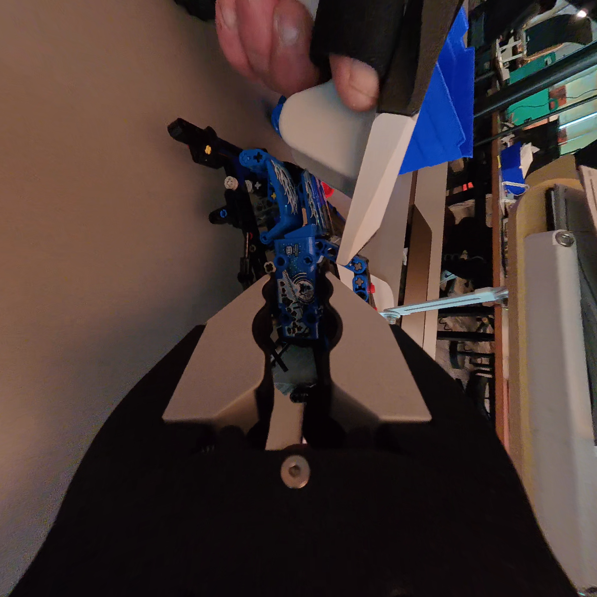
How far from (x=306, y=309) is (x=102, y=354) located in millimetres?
113

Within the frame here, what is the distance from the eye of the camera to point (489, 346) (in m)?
3.575

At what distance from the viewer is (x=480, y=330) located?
3.446 metres

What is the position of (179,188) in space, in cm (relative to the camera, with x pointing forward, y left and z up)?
(16.9, 8.0, 7.4)

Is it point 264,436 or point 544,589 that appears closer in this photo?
point 544,589

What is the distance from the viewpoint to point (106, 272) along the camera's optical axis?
139 mm

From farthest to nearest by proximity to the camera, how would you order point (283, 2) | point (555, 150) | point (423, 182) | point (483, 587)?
1. point (555, 150)
2. point (423, 182)
3. point (283, 2)
4. point (483, 587)

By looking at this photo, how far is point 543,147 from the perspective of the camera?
77.28 inches

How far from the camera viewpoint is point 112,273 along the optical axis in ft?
0.462

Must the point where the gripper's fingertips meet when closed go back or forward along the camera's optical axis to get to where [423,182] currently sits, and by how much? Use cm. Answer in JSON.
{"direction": "forward", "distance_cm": 34.8}

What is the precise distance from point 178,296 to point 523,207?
0.882ft

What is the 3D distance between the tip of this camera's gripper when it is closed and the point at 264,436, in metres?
0.139

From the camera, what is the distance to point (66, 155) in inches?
5.13

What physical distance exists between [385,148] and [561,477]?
18.8 cm

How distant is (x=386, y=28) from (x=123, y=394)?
203 millimetres

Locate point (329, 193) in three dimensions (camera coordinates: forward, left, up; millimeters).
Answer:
(252, -31, 106)

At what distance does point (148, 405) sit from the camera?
65mm

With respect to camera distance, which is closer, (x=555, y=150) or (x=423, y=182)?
(x=423, y=182)

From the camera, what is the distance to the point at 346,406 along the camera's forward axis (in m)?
0.069

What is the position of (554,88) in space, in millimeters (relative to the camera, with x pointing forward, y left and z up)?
(3615, -3691, 3036)

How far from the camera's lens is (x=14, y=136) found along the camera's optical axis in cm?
11.8

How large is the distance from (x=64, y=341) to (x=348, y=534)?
15.2 centimetres

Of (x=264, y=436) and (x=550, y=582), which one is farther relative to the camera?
(x=264, y=436)

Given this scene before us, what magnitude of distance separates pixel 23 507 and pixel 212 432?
0.129 m

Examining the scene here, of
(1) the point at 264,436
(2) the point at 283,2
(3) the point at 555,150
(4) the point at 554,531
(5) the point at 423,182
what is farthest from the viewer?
(3) the point at 555,150

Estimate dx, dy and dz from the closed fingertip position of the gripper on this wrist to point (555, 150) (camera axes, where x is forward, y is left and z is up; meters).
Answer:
(1.837, -2.038, 1.164)

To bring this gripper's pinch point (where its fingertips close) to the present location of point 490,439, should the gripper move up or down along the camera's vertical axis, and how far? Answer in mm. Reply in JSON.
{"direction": "down", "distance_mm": 48}
